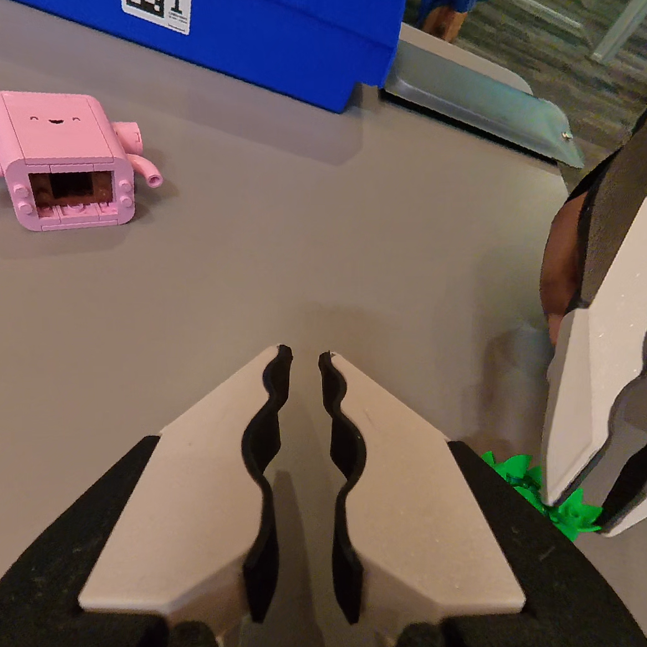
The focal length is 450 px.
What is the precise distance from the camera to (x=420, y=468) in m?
0.085

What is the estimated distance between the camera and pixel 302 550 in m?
0.152

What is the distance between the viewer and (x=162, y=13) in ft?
1.015

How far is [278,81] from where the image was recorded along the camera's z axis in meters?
0.340

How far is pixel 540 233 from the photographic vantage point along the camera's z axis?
1.156 ft

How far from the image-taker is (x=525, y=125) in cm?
43.9

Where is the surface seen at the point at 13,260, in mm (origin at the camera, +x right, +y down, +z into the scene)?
(-130, -24, 191)

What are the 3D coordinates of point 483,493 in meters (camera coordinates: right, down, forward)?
(0.029, 0.032, 0.079)

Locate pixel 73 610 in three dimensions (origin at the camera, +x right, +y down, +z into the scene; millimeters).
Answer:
(-35, 41, 56)

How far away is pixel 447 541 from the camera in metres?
0.069

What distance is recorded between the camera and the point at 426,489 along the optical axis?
7.9 centimetres

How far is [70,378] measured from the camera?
16.6 cm
